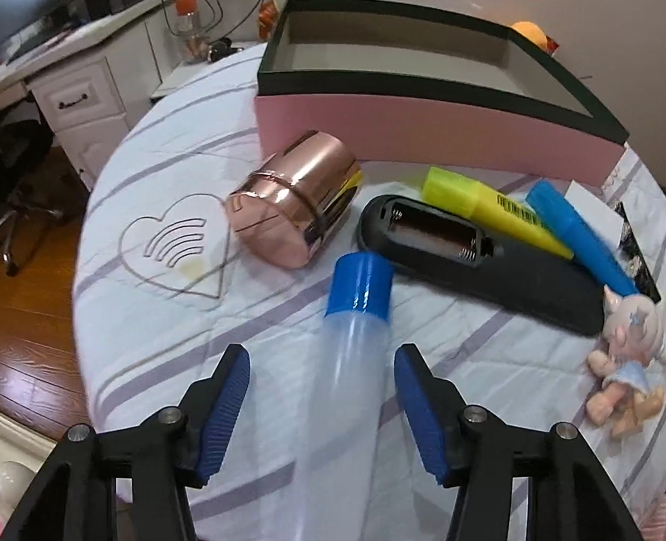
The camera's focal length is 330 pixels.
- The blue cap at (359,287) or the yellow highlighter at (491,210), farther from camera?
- The more distant is the yellow highlighter.
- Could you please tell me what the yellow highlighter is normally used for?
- Marking important text
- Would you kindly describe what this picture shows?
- A black gripper with blue pads reaches toward a translucent white tube with a blue cap on a cloth-covered table, with a pink box, a shiny copper-coloured cylinder, a black remote, markers and a small figurine nearby.
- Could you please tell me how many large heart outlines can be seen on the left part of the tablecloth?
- There is one heart outline.
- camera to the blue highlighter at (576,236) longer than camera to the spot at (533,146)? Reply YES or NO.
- NO
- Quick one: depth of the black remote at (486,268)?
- 14.1 cm.
